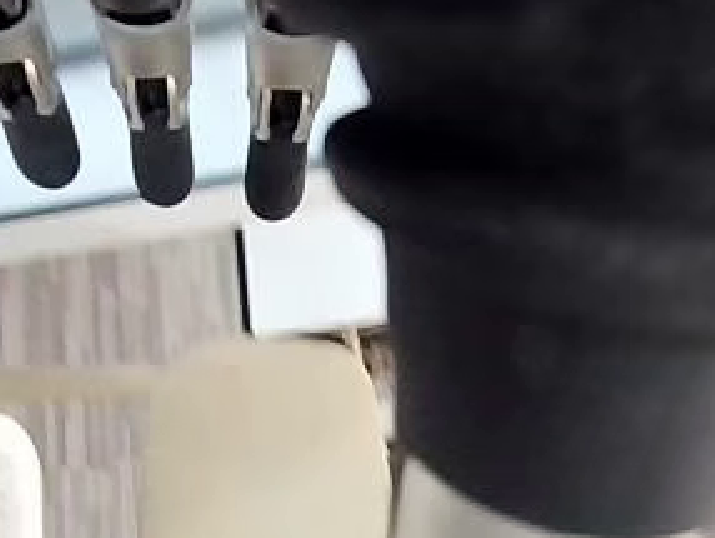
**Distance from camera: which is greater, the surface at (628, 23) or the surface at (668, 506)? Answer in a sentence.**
My answer is the surface at (668, 506).

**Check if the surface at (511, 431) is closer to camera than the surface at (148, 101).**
Yep

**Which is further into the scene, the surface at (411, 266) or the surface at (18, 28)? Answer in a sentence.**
The surface at (18, 28) is further.

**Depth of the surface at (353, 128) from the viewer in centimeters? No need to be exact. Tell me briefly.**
Depth: 7 centimeters.

